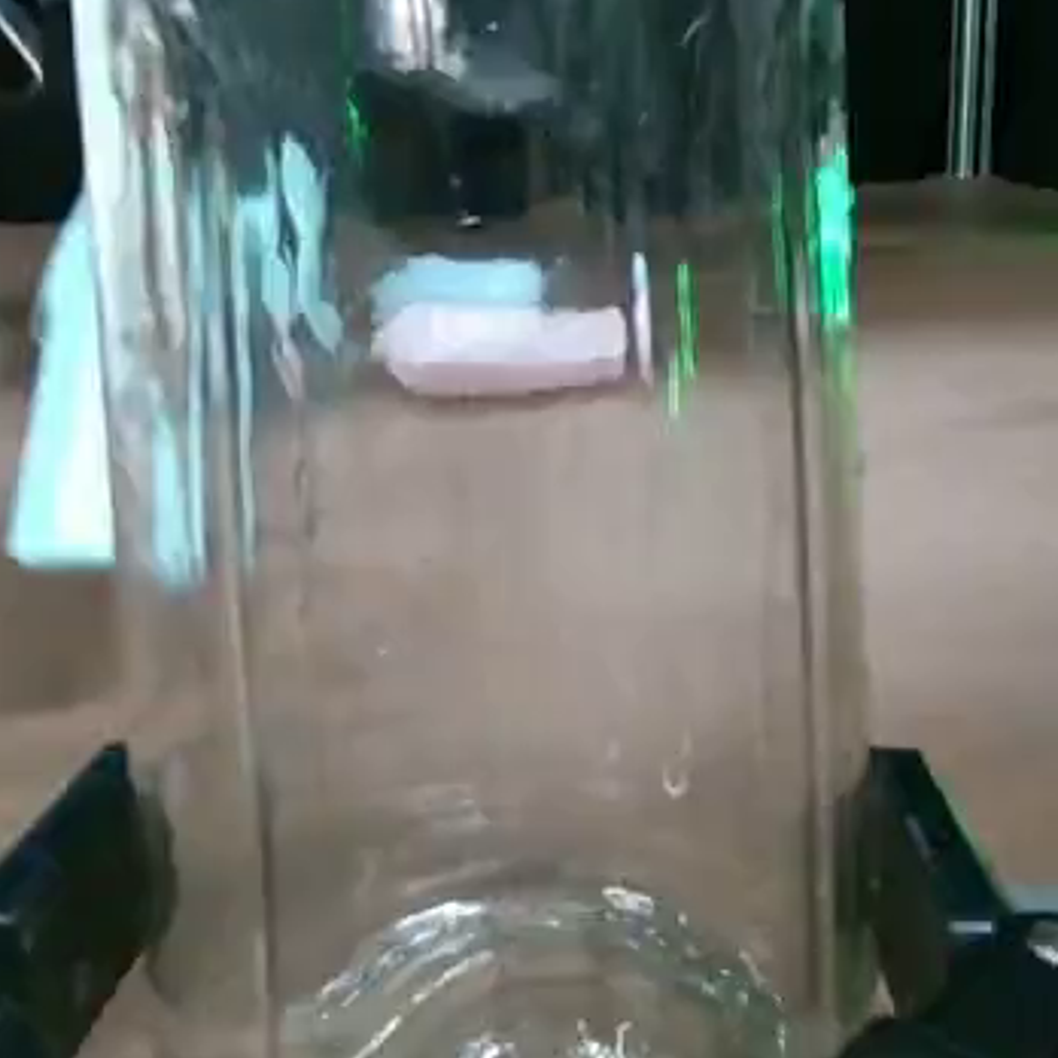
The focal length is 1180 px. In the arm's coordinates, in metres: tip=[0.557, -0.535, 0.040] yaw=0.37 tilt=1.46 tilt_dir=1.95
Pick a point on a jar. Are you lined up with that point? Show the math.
Jar: at (472, 196)
Where the gripper would land, going straight down: (540, 1030)
Error right in the picture ≈ 0.002 m
Error up in the picture ≈ -0.025 m (measured in the arm's xy plane; from this camera angle, the point appears above the landing spot)
Picture right, in the arm's axes = (cos(yaw), sin(yaw)) = (cos(0.37), sin(0.37)) = (0.932, 0.362)
Picture up, in the arm's axes = (-sin(yaw), cos(yaw)) = (-0.362, 0.932)
Move = error right * picture right + error up * picture up = 0.002 * (0.932, 0.362) + (-0.025) * (-0.362, 0.932) = (0.011, -0.023) m
Target = tip + move = (0.557, -0.535) + (0.011, -0.023) = (0.568, -0.558) m
Length of the move = sqrt(0.011^2 + (-0.023)^2) = 0.025 m
Lined up (within 0.02 m)? 0.025 >= 0.02, so no
